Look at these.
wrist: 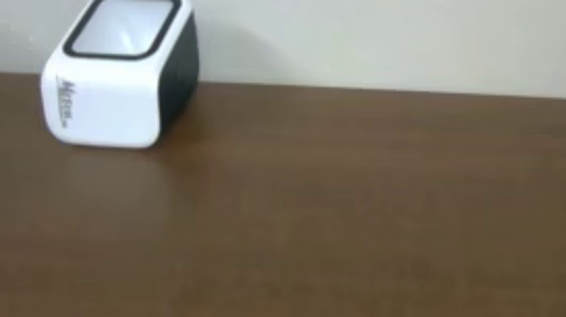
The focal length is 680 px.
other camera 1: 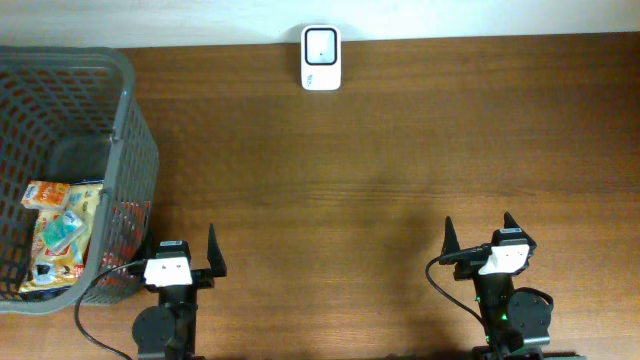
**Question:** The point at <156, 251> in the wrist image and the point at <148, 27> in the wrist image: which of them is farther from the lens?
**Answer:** The point at <148, 27> in the wrist image

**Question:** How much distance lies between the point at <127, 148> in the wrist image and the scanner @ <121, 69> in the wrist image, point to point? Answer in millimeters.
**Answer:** Roughly 62 mm

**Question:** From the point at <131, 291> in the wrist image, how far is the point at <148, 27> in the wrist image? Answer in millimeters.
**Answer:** Roughly 242 mm

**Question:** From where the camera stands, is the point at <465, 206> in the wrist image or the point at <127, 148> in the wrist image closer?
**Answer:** The point at <465, 206> in the wrist image

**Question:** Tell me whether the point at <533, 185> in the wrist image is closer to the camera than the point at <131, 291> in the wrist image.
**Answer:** No

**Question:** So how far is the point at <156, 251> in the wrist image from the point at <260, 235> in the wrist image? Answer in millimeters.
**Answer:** Roughly 62 mm

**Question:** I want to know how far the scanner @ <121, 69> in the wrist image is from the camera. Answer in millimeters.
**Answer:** Roughly 530 mm

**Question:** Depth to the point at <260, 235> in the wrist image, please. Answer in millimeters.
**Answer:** Roughly 436 mm

